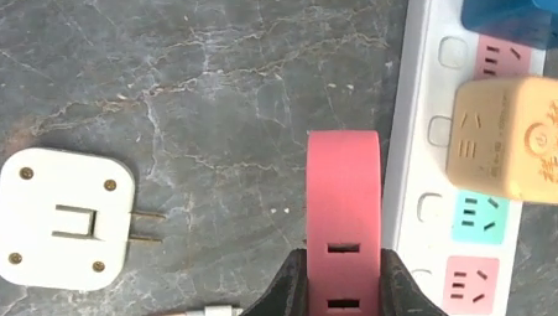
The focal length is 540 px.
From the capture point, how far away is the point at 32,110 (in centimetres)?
27.6

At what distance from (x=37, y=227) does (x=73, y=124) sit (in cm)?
5.2

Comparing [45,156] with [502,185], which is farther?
[45,156]

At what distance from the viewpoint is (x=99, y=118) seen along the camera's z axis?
11.05 inches

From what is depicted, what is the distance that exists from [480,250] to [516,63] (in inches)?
4.18

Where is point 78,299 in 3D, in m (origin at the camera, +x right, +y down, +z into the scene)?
(-0.101, 0.072, 0.283)

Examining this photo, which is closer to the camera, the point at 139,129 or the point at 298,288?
the point at 298,288

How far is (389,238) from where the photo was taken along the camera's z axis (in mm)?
289

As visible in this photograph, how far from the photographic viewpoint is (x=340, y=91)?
0.30m

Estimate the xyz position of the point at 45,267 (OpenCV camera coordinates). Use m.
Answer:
(-0.108, 0.052, 0.264)

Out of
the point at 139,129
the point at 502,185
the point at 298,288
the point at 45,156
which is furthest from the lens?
the point at 139,129

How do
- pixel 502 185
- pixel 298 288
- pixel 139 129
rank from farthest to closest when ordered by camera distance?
1. pixel 139 129
2. pixel 502 185
3. pixel 298 288

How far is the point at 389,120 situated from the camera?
30.6 cm

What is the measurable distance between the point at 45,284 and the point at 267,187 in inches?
4.59

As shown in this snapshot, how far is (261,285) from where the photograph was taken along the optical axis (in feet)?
0.98

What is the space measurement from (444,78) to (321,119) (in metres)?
0.07

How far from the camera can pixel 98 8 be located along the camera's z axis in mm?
278

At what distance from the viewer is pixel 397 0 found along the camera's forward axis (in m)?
0.30

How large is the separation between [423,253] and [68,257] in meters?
0.18

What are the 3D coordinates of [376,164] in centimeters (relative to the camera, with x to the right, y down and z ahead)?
(2.2, 0.1, 11.9)

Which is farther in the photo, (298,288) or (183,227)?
(183,227)

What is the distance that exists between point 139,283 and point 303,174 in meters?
0.10

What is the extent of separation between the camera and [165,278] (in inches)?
11.40
